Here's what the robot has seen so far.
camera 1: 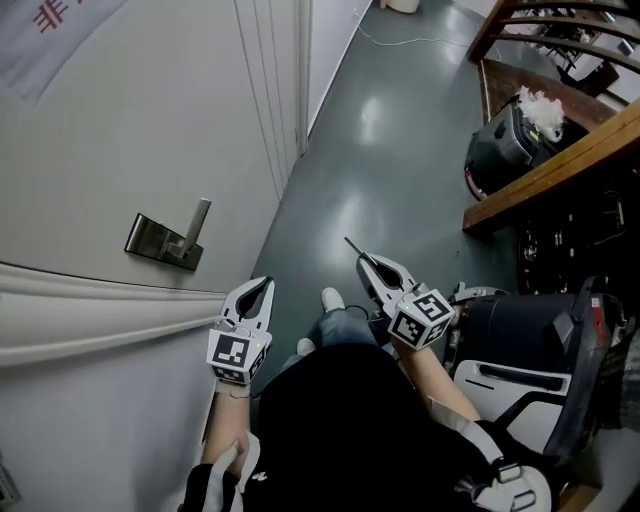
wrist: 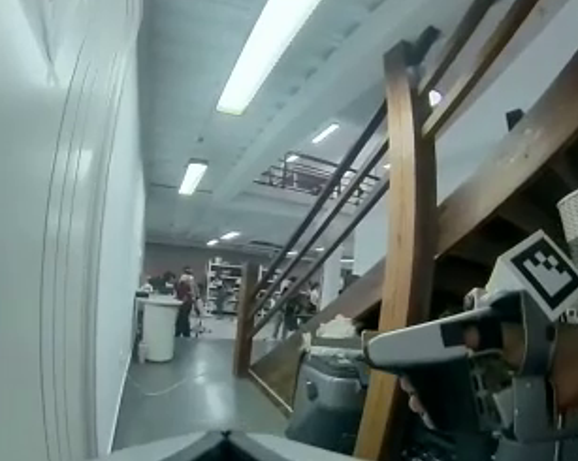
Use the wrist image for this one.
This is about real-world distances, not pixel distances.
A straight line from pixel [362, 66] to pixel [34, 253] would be 1.84 m long.
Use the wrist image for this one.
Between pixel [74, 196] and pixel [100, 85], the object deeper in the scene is pixel [100, 85].
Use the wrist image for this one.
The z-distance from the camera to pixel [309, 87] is 2.08 m.
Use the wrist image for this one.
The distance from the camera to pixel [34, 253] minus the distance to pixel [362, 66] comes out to -1.26 m.
